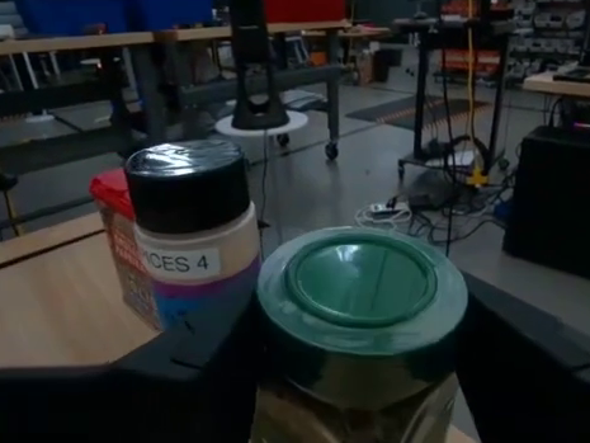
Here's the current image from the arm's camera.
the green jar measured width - 1.5 in
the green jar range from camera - 3.4 in
